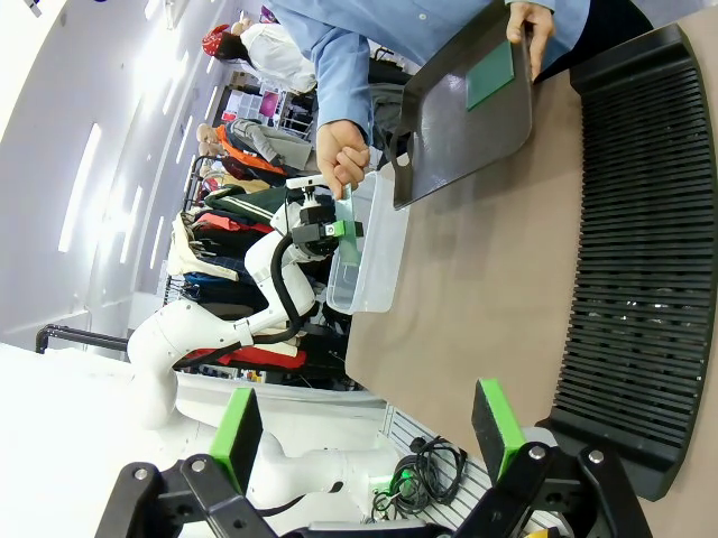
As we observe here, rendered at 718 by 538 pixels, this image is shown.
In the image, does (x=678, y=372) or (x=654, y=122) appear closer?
(x=678, y=372)

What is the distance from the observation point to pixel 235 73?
7.11m

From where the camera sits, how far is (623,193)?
376 mm

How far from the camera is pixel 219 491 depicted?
0.08m

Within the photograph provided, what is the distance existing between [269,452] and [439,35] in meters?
0.96

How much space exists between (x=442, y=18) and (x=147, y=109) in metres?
4.99

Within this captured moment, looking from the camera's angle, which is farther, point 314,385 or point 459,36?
point 314,385

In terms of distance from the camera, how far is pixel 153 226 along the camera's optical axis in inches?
255.66

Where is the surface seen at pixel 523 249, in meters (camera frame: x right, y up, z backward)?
(0.237, 0.041, -0.552)

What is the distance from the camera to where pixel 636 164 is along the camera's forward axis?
1.179 ft

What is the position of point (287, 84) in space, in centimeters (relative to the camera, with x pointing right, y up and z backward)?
(-46.2, 124.2, -237.0)

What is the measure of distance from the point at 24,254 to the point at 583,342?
2.98 metres

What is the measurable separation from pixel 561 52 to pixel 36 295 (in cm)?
331.0

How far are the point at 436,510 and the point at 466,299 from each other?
0.50 metres

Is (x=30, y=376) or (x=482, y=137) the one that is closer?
(x=482, y=137)

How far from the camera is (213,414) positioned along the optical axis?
6.016ft

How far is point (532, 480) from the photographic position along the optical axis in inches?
3.29

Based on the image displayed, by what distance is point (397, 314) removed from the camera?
877 millimetres

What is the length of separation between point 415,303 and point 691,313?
0.57 metres

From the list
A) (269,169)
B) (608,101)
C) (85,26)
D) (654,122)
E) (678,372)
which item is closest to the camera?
(678,372)

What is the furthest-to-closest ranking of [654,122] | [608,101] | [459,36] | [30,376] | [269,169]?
[269,169] > [30,376] > [459,36] > [608,101] > [654,122]

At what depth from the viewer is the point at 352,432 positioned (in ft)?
6.72

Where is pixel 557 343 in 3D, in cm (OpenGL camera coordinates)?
(24.7, -8.2, -46.1)
